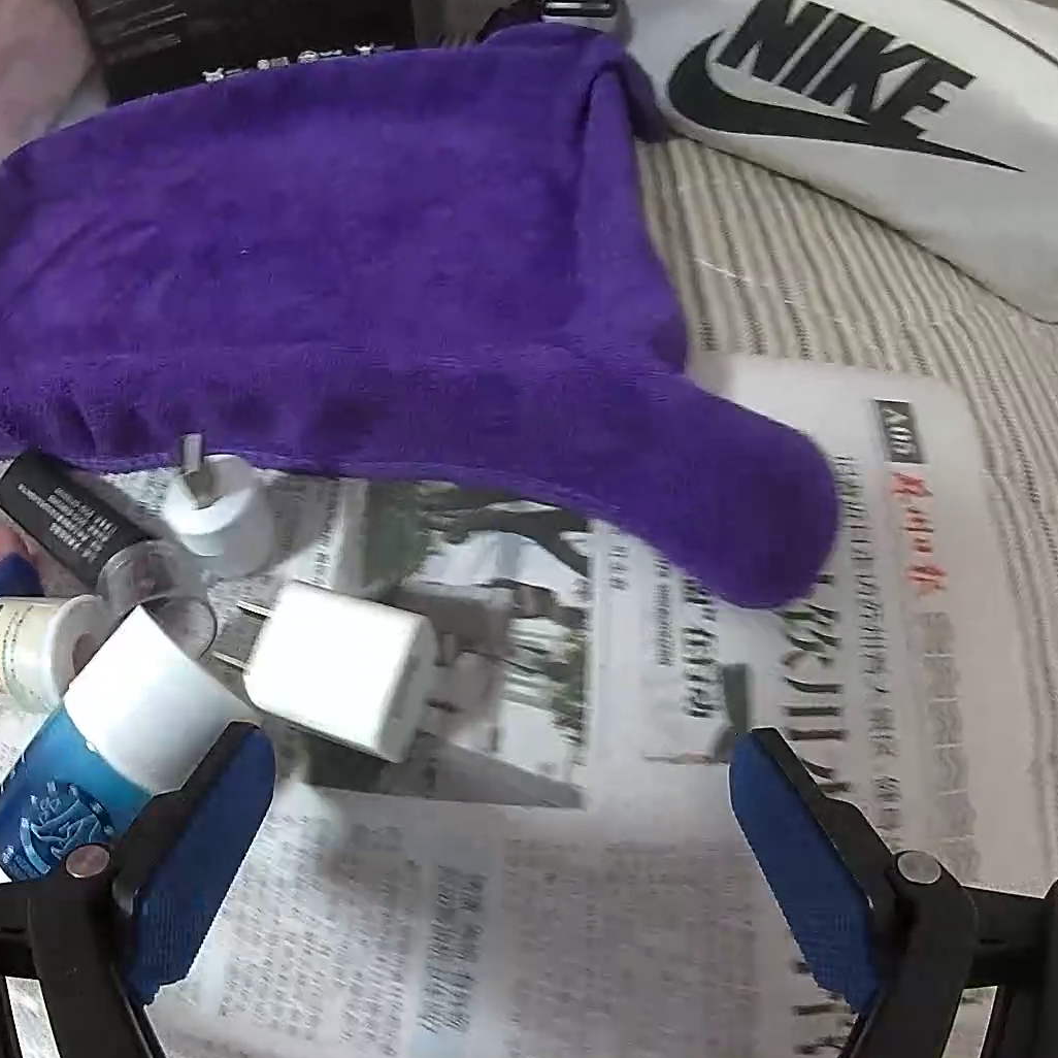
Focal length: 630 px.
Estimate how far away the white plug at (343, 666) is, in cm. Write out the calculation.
Real size: about 2.6 cm
Edge pixels: (317, 733), (369, 601)
Size in the image = sqrt((369 - 317)^2 + (733 - 601)^2) = 142 px
Distance = focal length * real size / size in the image = 630 * 2.6 / 142 = 11.5 cm
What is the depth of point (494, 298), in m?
0.178
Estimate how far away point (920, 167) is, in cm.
16.8
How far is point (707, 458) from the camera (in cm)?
11.9
